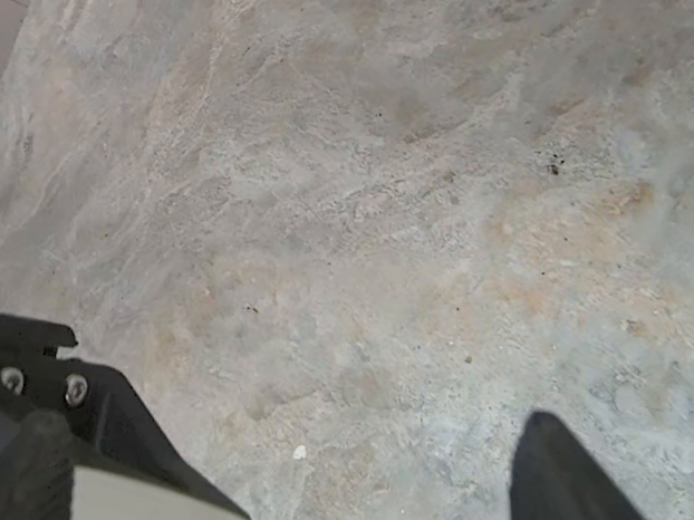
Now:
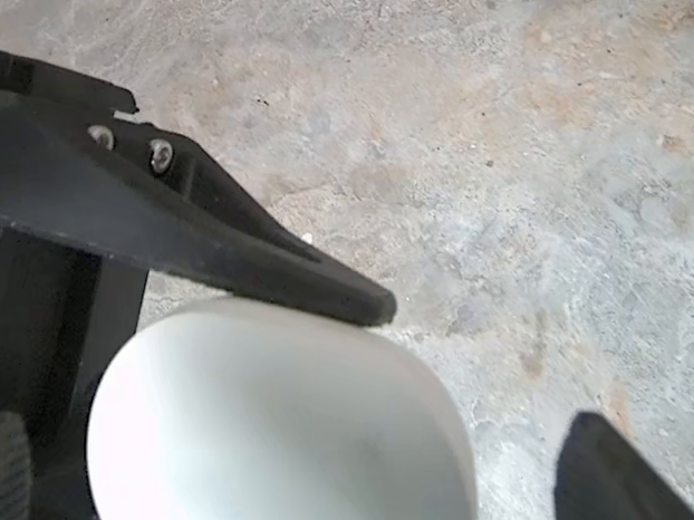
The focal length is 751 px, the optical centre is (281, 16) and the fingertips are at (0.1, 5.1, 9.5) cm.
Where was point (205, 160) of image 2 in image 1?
[122, 390]
